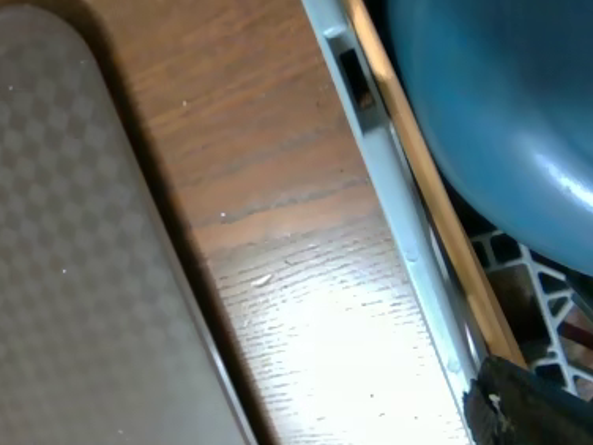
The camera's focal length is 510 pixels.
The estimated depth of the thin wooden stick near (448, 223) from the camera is 189 mm.
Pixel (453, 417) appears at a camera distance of 293 mm.
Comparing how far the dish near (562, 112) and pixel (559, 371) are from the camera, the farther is pixel (559, 371).
